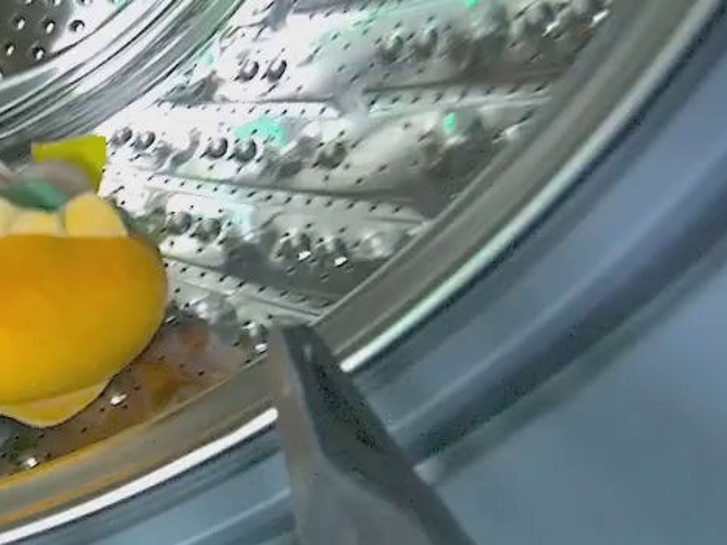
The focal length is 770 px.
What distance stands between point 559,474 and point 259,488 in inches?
2.57

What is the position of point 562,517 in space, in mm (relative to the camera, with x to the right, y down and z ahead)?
(35, 45, 153)

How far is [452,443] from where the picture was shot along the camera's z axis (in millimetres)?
171

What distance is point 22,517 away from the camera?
0.577ft

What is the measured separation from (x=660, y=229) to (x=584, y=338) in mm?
24

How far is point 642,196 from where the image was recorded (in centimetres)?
16.1

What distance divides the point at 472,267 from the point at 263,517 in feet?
0.241

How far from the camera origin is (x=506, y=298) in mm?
176

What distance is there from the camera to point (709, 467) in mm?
143

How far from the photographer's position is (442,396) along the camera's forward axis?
0.176m

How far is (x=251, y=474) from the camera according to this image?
183 mm

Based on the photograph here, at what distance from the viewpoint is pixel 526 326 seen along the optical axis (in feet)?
0.564

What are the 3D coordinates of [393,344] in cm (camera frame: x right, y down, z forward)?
(0.6, 1.7, 18.8)

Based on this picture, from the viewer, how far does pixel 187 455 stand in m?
0.189

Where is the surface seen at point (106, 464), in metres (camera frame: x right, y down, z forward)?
(-0.067, 0.051, 0.191)
